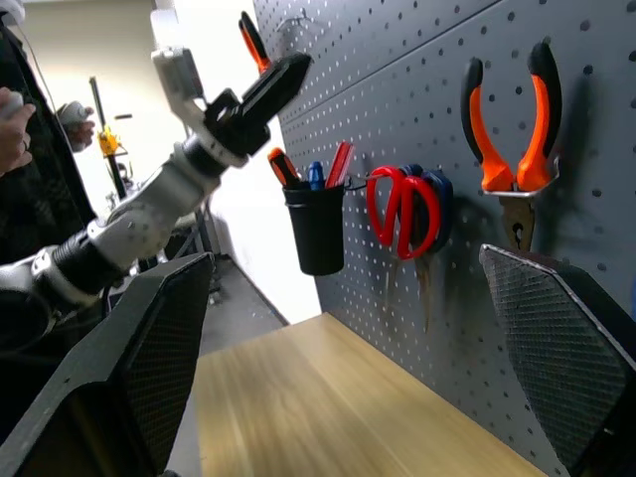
> Would you say the surface at <541, 128> sits under 10cm away from the camera? Write 1 for yes and 0 for no.
0
> How far is the surface at <574, 301> from me, looking through this camera (cm)?
I'd estimate 6.9cm.
> I'd like to know which is nearer the camera: the surface at <534, 355> or the surface at <348, 429>.
Closer: the surface at <534, 355>
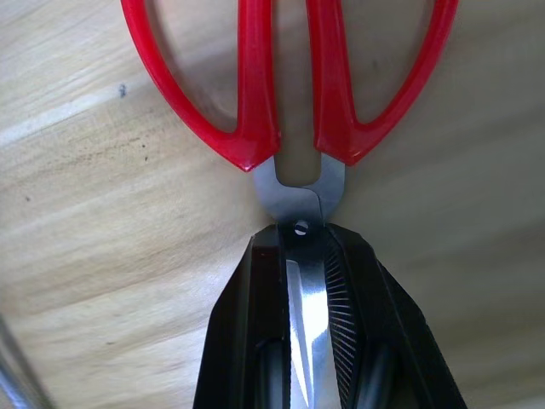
> Would you say the surface at <40, 184> sits under 5cm away from the camera? Write 1 for yes and 0 for no.
0
> How far is the surface at <203, 112> from me, looking through this camera (cm)?
I'd estimate 9.9cm.
